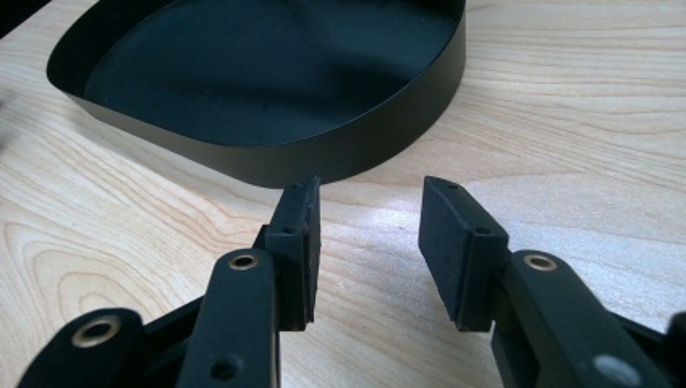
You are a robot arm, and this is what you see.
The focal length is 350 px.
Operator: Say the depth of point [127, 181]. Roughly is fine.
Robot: 8 in
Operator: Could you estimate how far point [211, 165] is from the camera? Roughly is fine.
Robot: 7 in
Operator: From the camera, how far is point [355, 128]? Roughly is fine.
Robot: 5 in
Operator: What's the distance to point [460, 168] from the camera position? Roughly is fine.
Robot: 5 in
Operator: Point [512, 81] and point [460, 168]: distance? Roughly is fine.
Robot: 2 in
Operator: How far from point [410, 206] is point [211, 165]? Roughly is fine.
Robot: 4 in
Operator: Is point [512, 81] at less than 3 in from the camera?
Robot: No
